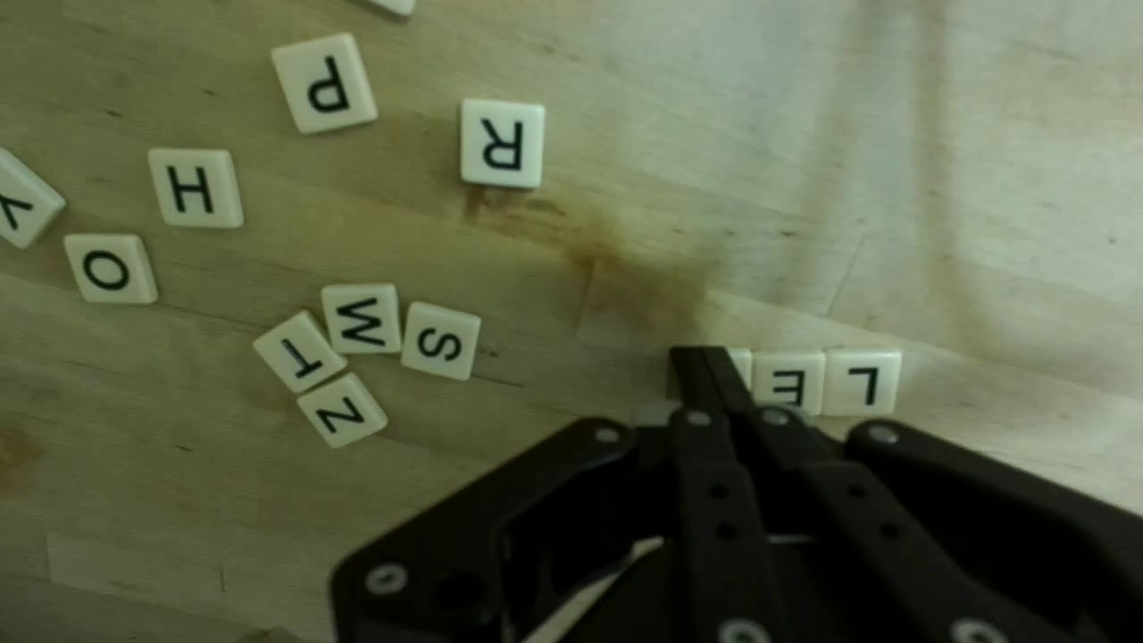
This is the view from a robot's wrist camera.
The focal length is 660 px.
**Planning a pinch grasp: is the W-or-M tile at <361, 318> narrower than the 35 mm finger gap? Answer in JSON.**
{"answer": true}

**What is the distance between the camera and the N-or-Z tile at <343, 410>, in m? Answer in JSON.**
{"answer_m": 0.18}

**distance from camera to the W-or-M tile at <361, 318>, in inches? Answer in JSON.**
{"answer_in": 7}

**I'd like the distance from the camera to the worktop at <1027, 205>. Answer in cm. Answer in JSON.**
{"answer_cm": 15}

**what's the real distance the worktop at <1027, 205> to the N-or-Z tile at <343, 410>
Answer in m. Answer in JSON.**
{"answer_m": 0.18}

